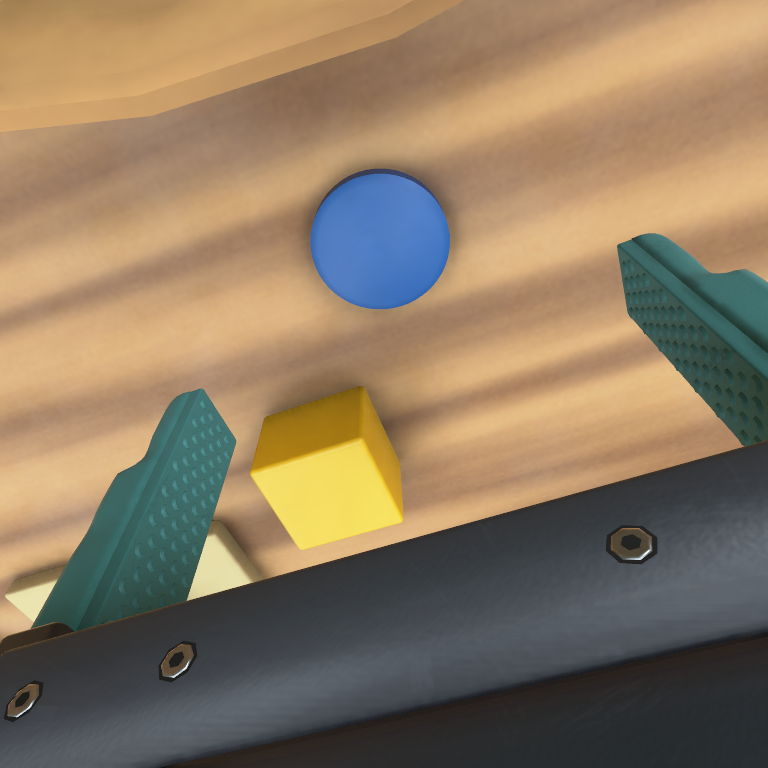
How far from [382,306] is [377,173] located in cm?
5.0

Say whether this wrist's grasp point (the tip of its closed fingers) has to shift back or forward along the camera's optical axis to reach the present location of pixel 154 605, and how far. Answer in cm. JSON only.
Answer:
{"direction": "back", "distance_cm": 4.2}

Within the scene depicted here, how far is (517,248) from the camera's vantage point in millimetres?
226

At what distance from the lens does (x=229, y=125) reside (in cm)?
20.0

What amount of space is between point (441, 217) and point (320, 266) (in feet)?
0.159

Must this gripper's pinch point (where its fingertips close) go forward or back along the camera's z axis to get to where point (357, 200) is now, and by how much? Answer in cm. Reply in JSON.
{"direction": "forward", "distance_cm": 5.2}

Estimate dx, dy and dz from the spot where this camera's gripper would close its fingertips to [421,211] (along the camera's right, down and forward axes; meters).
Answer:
(0.007, -0.053, 0.055)

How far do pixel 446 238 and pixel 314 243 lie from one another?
49mm

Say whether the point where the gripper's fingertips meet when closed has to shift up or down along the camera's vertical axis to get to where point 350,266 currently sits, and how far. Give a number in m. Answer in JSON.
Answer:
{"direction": "up", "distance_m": 0.036}

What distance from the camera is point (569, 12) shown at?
184mm

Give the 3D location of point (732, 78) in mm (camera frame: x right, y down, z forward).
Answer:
(118, -103, 195)

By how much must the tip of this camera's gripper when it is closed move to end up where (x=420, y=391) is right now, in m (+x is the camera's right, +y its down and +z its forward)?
(0.010, 0.012, 0.109)

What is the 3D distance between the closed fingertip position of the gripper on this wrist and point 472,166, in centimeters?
9.4

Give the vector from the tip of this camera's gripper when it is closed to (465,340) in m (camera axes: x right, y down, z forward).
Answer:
(0.028, -0.010, 0.095)

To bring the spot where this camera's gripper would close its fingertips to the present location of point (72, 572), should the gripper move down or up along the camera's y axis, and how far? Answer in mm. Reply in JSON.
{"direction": "down", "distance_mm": 44}

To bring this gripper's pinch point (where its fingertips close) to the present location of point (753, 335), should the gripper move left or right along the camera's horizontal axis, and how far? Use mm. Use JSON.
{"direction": "right", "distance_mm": 53}

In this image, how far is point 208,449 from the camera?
148mm

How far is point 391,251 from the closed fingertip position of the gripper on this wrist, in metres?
0.075

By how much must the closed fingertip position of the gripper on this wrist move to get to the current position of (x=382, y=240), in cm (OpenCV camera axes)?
(-0.7, -4.4, 6.1)

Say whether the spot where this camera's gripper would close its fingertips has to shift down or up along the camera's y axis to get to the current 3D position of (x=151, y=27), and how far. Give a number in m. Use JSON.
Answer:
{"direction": "up", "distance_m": 0.042}
